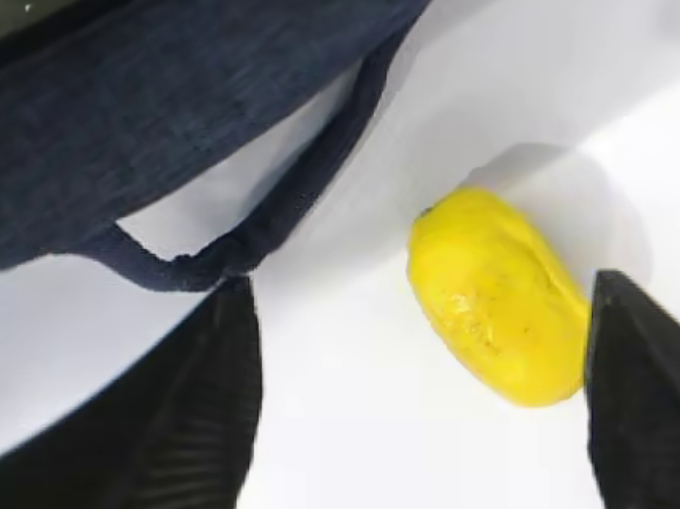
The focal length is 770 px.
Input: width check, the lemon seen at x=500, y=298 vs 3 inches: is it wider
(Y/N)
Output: N
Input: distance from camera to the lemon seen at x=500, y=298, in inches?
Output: about 9.0 inches
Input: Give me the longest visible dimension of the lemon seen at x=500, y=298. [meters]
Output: about 0.070 meters
